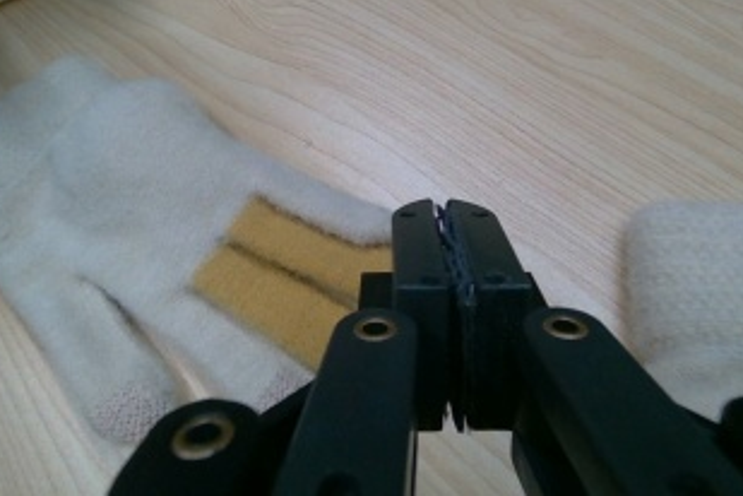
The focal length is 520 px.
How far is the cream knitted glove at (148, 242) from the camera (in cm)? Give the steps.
Real span ≈ 9.5 cm
Endpoints: (28, 322), (271, 161)
Apparent span = √((271 - 28)² + (322 - 161)²) = 291 px
Distance = focal length × real span / apparent span = 520 × 9.5 / 291 = 17.0 cm
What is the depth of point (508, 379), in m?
0.08
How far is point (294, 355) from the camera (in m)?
0.15
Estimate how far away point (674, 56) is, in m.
0.23
